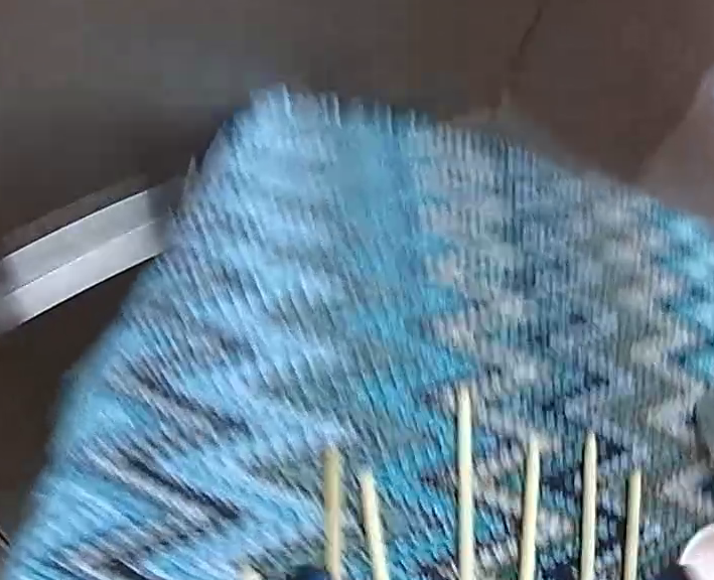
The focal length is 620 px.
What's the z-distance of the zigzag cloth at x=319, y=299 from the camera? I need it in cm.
30.0 cm from the camera.
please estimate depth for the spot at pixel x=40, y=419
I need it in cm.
Close to 42.9 cm.
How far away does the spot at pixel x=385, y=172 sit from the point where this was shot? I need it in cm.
Maybe 37.6 cm.
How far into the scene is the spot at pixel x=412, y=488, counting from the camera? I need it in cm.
I'd say 24.2 cm.
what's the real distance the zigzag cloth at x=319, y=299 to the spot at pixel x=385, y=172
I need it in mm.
Around 112 mm.
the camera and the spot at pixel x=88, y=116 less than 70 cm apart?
yes
